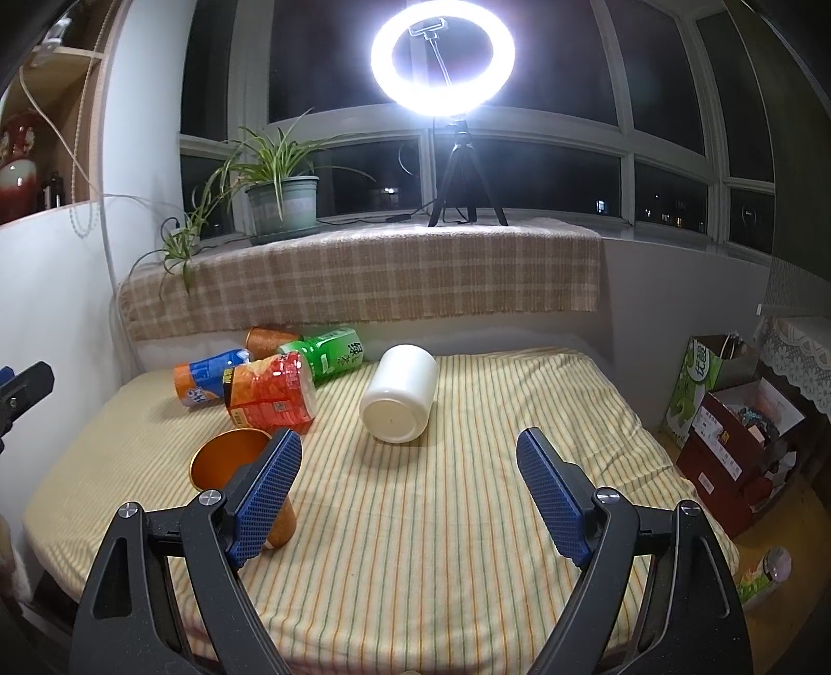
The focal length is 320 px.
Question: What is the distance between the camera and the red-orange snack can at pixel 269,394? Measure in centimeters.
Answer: I'd estimate 31.0 cm.

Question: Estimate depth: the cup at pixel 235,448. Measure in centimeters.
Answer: It's 21.9 cm away.

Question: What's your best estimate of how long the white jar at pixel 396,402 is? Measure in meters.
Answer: Approximately 0.112 m.

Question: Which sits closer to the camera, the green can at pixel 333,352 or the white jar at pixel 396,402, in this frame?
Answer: The white jar is in front.

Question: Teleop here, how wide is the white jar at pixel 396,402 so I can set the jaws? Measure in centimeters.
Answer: Best guess: 6.5 cm.

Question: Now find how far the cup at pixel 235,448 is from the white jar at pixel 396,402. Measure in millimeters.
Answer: The distance is about 150 mm.

